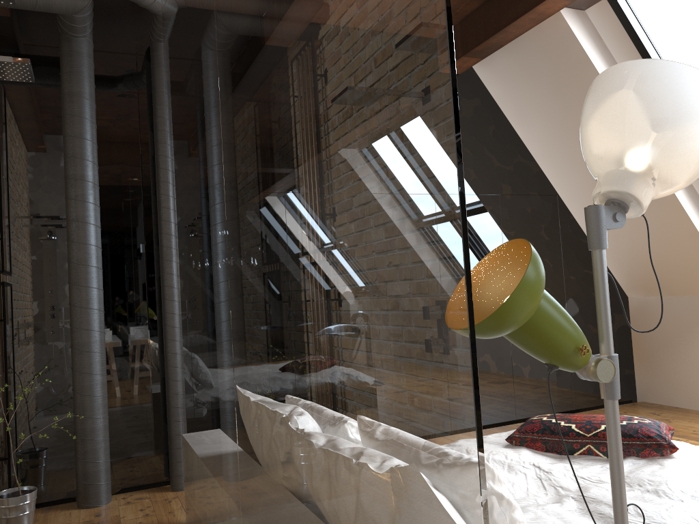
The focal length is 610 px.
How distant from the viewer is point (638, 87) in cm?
102

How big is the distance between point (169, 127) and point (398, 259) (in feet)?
8.87

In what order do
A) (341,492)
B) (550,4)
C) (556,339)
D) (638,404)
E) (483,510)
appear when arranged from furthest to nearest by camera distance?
1. (638,404)
2. (550,4)
3. (341,492)
4. (556,339)
5. (483,510)

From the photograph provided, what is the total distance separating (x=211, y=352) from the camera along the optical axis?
94.6 inches

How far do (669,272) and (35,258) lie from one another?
5023 mm

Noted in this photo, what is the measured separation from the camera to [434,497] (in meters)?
0.86

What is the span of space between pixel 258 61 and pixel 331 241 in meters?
0.69

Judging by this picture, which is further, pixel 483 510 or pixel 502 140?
pixel 502 140

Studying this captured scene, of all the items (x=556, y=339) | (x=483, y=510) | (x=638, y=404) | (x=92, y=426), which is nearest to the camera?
(x=483, y=510)

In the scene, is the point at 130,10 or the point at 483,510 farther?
the point at 130,10

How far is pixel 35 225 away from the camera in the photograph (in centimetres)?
391

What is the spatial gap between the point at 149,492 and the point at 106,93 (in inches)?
106

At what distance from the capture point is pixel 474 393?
0.77m

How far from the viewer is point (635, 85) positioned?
1.02 meters

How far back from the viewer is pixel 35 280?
388 cm

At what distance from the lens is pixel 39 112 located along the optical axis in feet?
13.0

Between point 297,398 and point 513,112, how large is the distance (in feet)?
15.0

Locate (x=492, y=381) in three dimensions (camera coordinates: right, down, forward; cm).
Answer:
(123, 103, 521)

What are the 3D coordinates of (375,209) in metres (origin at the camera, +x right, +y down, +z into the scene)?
(0.04, -0.09, 1.00)

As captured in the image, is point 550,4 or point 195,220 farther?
point 550,4

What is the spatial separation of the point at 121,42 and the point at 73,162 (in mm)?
1000

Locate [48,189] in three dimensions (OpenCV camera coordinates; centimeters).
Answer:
(-196, -47, 395)

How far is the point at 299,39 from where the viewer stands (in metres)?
1.32
